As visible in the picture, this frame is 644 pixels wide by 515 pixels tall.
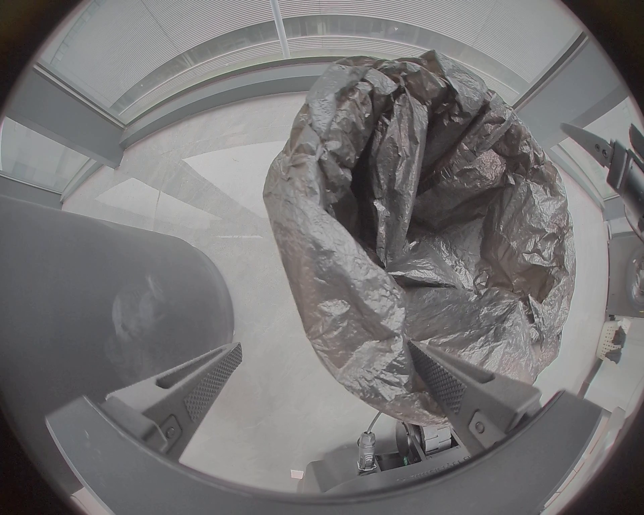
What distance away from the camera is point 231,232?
0.322 metres

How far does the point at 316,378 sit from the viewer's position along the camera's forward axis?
29.9 cm

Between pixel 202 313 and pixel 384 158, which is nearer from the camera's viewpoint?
pixel 384 158

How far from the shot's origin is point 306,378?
0.985 feet

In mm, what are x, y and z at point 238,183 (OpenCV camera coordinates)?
(-177, -159, 327)

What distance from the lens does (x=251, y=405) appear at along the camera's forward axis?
30.4 centimetres

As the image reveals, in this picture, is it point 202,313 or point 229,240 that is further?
point 229,240

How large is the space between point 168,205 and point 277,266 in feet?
1.118

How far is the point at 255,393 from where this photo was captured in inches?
11.98

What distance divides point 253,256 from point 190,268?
0.379 feet

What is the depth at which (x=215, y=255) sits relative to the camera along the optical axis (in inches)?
12.64

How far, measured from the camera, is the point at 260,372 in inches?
12.02

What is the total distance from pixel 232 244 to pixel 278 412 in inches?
14.79

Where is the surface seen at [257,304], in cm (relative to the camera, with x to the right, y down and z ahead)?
(-12.3, 8.5, 31.1)

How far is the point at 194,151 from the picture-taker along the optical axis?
0.340 metres

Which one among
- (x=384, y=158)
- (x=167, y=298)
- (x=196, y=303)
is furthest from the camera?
(x=196, y=303)

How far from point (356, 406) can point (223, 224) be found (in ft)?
1.532

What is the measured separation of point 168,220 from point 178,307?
0.983ft

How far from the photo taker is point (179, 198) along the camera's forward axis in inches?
13.22

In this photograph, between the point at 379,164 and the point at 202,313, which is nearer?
the point at 379,164

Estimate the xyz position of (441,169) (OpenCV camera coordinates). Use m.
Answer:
(0.106, -0.080, 0.124)

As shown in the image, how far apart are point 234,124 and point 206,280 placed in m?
0.379

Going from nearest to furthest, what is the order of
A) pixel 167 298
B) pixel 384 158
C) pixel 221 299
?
pixel 384 158 < pixel 167 298 < pixel 221 299
